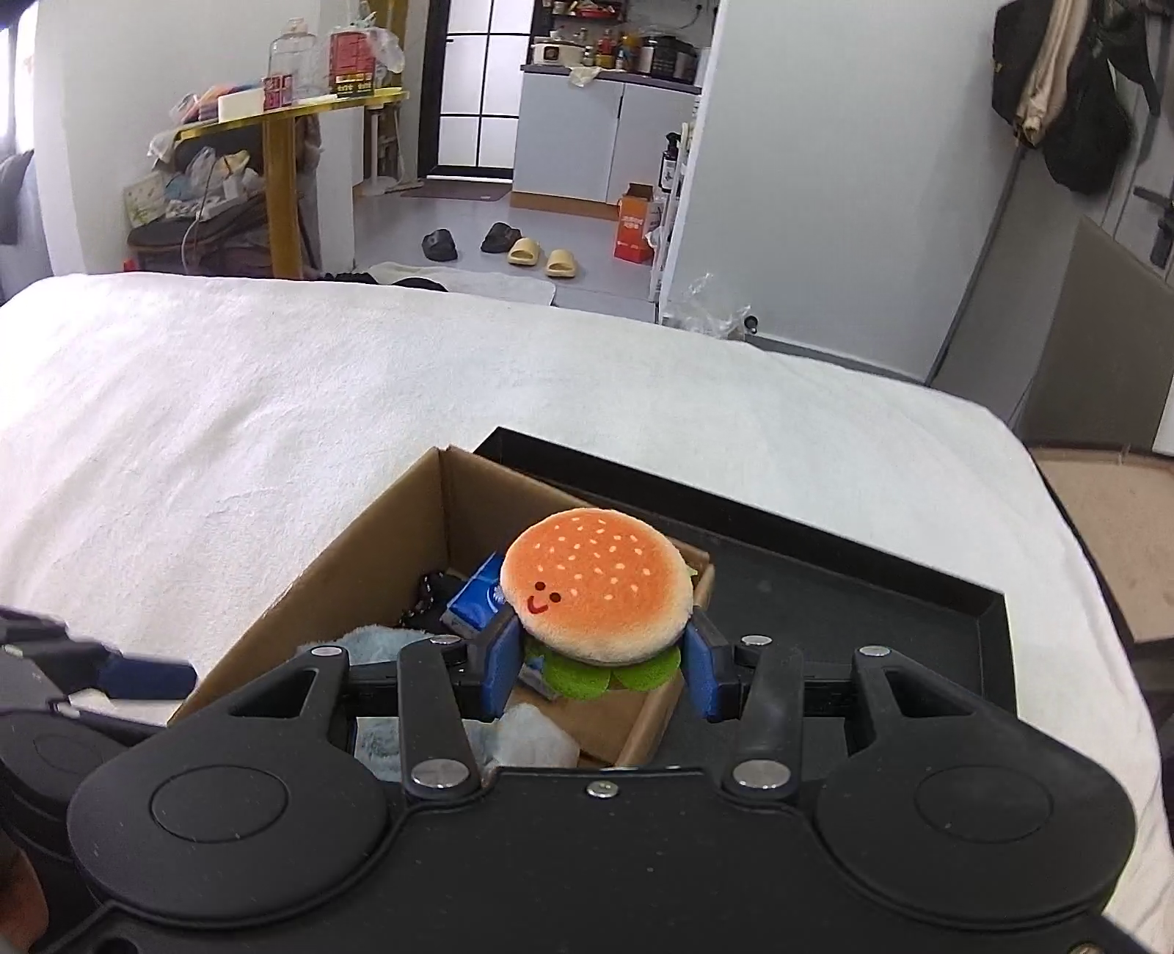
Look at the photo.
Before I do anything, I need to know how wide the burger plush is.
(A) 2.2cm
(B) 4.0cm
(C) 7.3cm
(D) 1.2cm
(B) 4.0cm
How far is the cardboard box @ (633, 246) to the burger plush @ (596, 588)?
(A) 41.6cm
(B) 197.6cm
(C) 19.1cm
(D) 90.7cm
(B) 197.6cm
